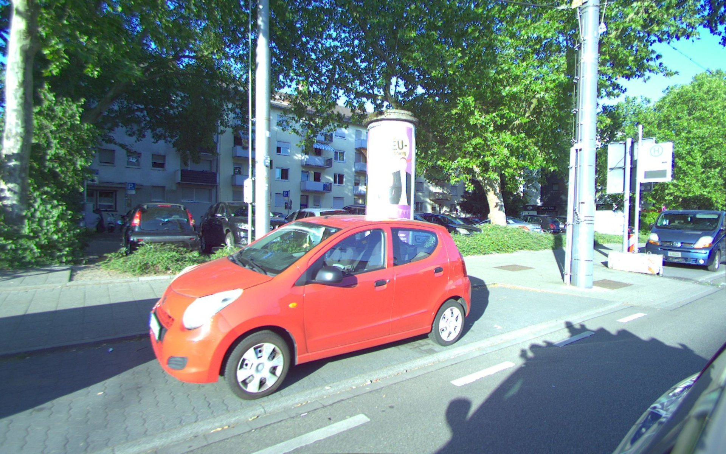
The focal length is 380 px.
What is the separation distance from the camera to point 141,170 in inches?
1312

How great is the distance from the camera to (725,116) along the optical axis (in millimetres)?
31406

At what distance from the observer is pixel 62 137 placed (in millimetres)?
9117

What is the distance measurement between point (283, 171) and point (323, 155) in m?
5.10

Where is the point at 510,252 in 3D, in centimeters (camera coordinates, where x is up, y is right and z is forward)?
(-103, 552, 1358)

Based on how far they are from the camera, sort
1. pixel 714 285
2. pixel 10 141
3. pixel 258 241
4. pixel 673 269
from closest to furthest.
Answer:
pixel 258 241 → pixel 10 141 → pixel 714 285 → pixel 673 269

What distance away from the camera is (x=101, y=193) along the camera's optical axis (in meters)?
35.8

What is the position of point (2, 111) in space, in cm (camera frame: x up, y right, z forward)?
(218, -726, 767)

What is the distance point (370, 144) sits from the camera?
35.9ft

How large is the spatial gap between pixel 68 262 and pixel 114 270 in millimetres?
1274

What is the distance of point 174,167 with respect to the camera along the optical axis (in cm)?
3486

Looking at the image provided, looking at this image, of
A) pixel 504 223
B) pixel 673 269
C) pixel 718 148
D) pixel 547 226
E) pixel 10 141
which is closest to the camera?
pixel 10 141

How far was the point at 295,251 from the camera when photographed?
3530 mm

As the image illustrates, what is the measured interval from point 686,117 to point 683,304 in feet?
123

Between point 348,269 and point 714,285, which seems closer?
point 348,269

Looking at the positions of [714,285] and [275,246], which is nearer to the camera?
[275,246]

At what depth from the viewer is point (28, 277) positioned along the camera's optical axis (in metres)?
6.16

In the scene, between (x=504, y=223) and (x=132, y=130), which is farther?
(x=132, y=130)

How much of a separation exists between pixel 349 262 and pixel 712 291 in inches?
341

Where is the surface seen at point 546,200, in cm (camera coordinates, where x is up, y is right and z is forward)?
(287, 2545, 5065)

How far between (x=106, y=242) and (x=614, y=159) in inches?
779

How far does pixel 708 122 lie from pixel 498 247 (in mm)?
31390

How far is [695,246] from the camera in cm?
1183
